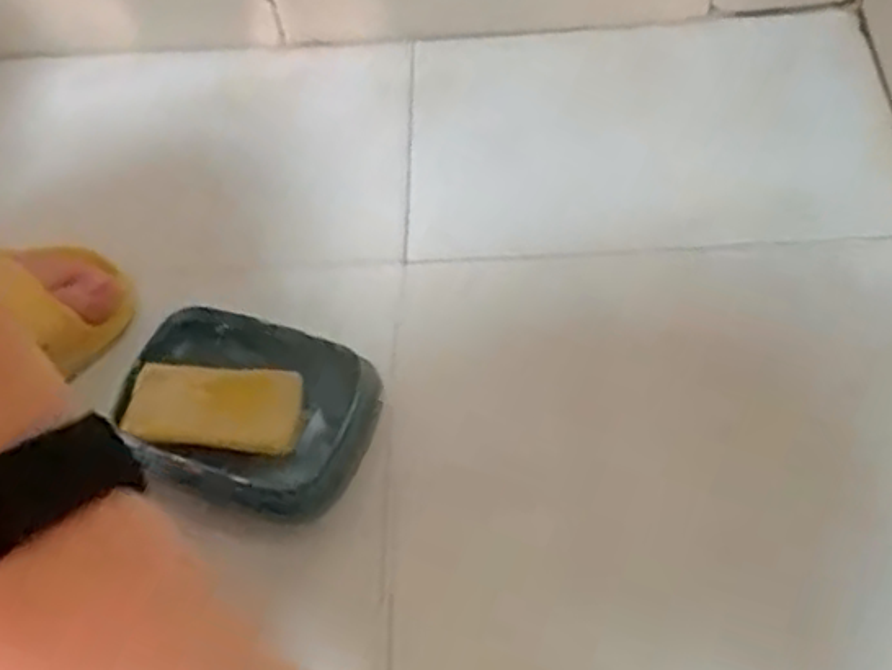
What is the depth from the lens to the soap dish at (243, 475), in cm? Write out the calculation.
Opposite edges: (127, 374), (367, 452)
Actual size across the line of sight ≈ 13.7 cm
Apparent size = sqrt((367 - 127)^2 + (452 - 374)^2) = 252 px
Focal length ≈ 970 px
Depth = focal length * actual size / apparent size = 970 * 13.7 / 252 = 52.7 cm
